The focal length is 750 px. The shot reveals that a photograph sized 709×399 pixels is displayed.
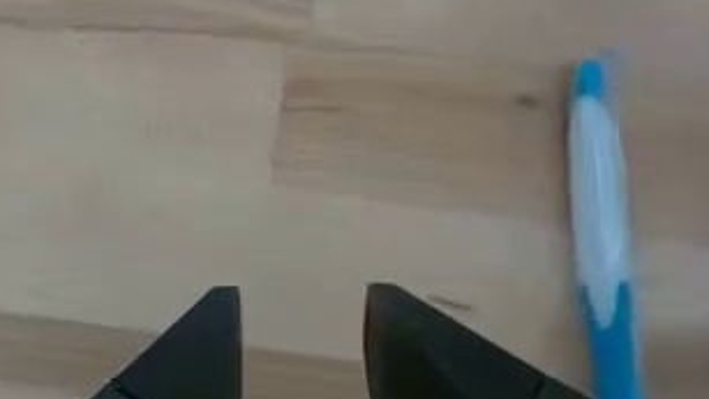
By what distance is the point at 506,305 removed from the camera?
211 millimetres

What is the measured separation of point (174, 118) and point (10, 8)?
59mm

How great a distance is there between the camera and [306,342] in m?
0.204

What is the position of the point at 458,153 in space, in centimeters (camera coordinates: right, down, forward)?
(2.8, -1.3, 21.5)

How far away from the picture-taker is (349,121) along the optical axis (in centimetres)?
21.3

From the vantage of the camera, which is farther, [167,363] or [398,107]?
[398,107]

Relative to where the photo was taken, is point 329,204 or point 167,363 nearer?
point 167,363

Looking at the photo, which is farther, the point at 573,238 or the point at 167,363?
the point at 573,238

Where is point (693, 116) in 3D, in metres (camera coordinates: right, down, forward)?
(0.093, -0.023, 0.223)

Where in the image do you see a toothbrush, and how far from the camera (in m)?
(601, 252), 0.210 m

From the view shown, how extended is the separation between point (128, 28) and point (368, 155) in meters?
0.077

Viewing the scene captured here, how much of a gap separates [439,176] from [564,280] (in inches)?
1.72

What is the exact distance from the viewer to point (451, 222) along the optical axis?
21.2 centimetres

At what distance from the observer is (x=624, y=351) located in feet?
0.680

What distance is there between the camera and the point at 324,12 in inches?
8.49

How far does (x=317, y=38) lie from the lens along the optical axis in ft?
0.703

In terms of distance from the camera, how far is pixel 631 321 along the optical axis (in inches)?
8.22

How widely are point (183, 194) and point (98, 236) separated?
26 mm
